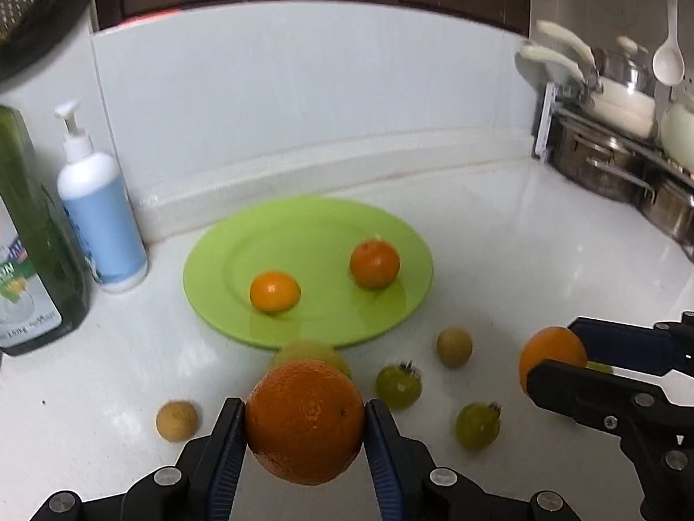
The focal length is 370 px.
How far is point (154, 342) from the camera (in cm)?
28.2
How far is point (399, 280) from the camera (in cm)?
30.0
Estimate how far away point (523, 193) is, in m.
0.462
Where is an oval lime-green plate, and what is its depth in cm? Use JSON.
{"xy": [307, 237], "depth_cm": 36.9}
